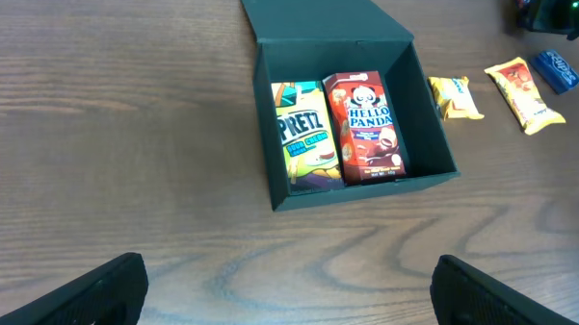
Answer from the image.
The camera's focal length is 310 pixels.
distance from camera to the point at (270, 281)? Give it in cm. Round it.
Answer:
35 centimetres
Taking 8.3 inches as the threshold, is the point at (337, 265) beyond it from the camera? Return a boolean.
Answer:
true
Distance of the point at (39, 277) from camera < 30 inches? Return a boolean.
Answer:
true
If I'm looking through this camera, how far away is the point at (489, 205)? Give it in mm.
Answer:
432 millimetres
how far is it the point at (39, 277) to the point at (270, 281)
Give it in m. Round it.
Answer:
0.23 metres
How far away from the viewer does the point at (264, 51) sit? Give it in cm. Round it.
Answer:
35 centimetres
